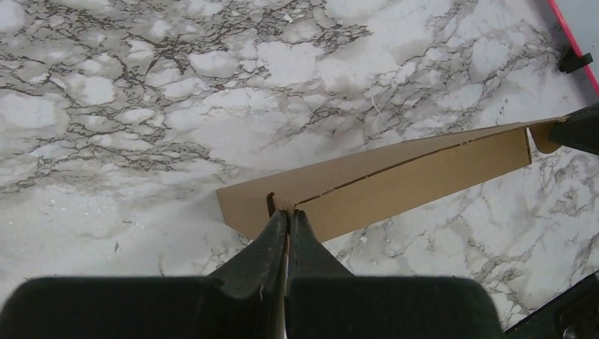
Which is nearer to the camera, would you say: the spot at pixel column 541, row 294 or the spot at pixel column 113, row 80? -> The spot at pixel column 113, row 80.
Estimate how far from the lens the spot at pixel column 581, row 128 is. -> Somewhere near 8.1 inches.
Find the distance between the spot at pixel column 123, row 60 and the camera. -> The spot at pixel column 123, row 60 sits about 10.3 inches away.
distance from the spot at pixel column 218, row 181 to the spot at pixel column 541, row 294? -> I get 17.4 inches.
From the spot at pixel column 581, row 128, how far is the spot at pixel column 19, row 82? -> Roughly 14.6 inches.
